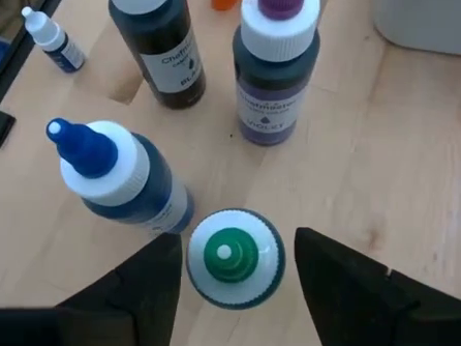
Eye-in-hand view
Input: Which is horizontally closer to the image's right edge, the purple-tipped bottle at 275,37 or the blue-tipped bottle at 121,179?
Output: The purple-tipped bottle
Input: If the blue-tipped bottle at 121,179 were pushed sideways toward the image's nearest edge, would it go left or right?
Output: Left
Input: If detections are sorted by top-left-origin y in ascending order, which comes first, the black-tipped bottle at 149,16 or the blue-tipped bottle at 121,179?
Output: The black-tipped bottle
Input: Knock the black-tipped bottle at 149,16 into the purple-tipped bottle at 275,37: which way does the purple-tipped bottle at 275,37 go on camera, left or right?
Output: Right
